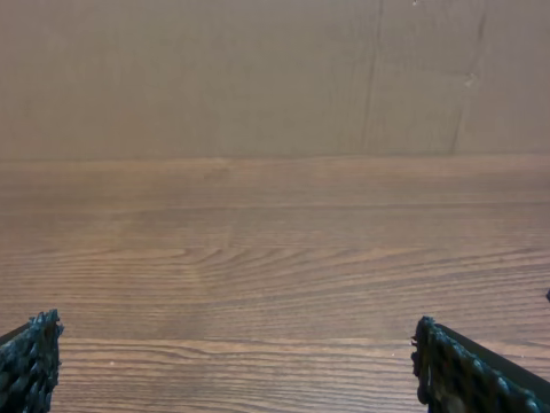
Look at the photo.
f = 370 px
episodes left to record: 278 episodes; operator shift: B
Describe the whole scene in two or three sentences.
A mostly bare brown surface with wood grain fills the lower part of the view, with a plain tan-brown panel behind it. Dark, textured gripper fingers reach in from the bottom left and bottom right corners. A tiny bit of something dark shows at the right edge.
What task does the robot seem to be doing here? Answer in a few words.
No clear task; gripper open, holding nothing
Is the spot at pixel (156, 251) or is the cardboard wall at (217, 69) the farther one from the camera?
That's the cardboard wall at (217, 69).
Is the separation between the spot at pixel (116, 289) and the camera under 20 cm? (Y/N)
N
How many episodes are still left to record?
There are 278 episodes left to record.
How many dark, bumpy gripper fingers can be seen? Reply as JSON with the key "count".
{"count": 2}
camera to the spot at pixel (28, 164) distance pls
Its depth is about 59.3 cm.
